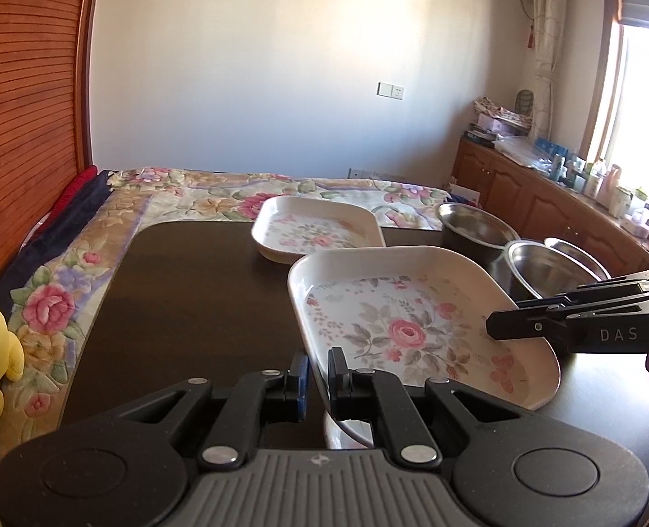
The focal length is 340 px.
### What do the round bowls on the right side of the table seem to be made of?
They seem to be made of shiny metal, probably stainless steel.

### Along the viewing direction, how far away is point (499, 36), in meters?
1.70 m

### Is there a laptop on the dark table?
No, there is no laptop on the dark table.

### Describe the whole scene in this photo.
A black gripper is holding a pale dish with a floral pattern above a dark table, with a similar dish and some metal bowls nearby. Behind the table is a bed with a flowery cover, and wooden cabinets topped with assorted items stand beneath a bright window on the right.

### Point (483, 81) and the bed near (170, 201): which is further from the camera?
point (483, 81)

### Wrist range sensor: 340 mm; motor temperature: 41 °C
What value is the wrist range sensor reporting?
The wrist range sensor is reporting 340 mm.

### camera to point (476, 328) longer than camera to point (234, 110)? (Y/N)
N

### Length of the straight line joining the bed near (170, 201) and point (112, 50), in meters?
1.35 m

